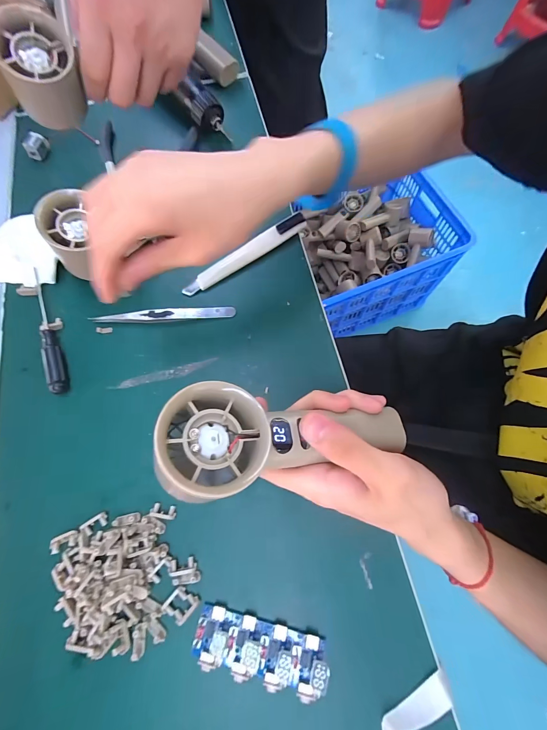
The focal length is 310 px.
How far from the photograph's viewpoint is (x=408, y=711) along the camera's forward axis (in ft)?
0.622

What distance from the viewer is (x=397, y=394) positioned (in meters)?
0.381

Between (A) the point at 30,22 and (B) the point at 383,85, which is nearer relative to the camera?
(A) the point at 30,22

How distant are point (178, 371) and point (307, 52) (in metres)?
0.722

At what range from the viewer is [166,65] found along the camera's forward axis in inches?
10.74

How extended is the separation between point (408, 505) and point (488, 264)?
88.4cm

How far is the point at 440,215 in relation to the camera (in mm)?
852

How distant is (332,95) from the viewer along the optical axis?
4.957ft

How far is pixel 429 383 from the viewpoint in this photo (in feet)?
1.233

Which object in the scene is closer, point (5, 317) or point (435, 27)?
point (5, 317)

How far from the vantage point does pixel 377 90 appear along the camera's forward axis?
1596 mm

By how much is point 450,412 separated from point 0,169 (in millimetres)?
657

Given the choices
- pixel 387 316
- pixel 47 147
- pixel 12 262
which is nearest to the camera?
pixel 12 262

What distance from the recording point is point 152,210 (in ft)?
0.574

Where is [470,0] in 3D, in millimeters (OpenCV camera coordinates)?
(930, -1715, 1461)

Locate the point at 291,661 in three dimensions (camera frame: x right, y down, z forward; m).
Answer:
(0.012, 0.189, 0.198)

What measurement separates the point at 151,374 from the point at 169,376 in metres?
0.017

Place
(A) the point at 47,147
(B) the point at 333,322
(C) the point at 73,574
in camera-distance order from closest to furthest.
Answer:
(C) the point at 73,574 < (A) the point at 47,147 < (B) the point at 333,322

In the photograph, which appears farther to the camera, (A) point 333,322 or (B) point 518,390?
(A) point 333,322

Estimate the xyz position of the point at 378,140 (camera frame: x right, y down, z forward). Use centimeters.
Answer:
(8.5, -18.1, 25.1)

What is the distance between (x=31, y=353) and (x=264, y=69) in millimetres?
687

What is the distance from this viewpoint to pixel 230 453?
0.164 meters
